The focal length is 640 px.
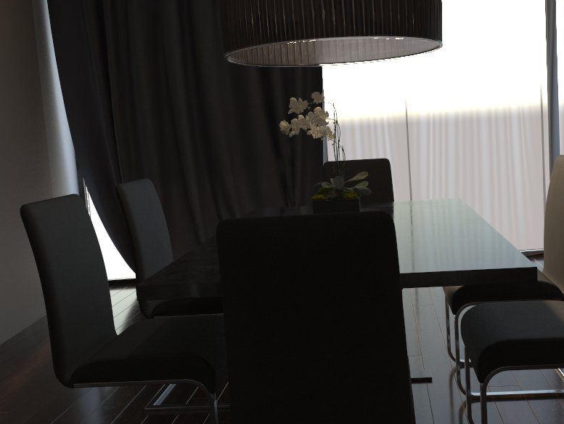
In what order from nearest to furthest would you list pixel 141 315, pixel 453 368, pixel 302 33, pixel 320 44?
pixel 302 33 < pixel 320 44 < pixel 453 368 < pixel 141 315

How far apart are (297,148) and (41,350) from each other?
222 centimetres

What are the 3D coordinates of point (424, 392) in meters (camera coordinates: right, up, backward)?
(0.61, -0.77, -2.70)

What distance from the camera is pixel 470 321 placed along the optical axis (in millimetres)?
2131

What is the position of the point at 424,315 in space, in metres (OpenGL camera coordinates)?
(0.86, -0.62, -3.78)

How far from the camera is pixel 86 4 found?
4.82 meters

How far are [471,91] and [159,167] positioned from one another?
8.16 feet

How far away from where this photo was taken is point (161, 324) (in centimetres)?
233

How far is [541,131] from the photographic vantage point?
194 inches

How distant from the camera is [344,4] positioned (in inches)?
76.0

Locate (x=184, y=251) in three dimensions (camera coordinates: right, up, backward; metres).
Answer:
(-0.73, -0.29, -4.92)

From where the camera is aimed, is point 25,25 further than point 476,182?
No

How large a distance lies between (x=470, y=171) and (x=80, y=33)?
3181 millimetres

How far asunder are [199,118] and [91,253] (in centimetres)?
278

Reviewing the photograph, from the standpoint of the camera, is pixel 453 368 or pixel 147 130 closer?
pixel 453 368

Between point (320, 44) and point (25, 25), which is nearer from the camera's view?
point (320, 44)

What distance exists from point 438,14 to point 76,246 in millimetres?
1455

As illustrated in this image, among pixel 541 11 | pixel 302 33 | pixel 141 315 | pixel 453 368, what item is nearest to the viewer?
pixel 302 33

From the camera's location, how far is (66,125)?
5100 millimetres

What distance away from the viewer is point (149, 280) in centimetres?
178

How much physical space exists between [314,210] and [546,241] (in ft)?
4.25

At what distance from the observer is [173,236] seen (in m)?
4.92

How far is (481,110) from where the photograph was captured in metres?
4.97
